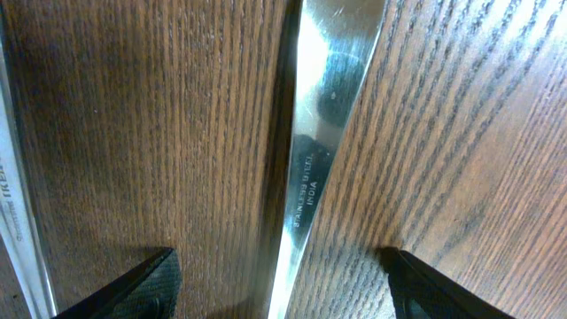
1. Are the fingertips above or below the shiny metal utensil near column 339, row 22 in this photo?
In the photo, the fingertips are below the shiny metal utensil near column 339, row 22.
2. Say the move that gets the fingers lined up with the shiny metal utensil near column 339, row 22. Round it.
Depth aside, aligning with the shiny metal utensil near column 339, row 22 needs a move of 1 inch right and 3 inches up.
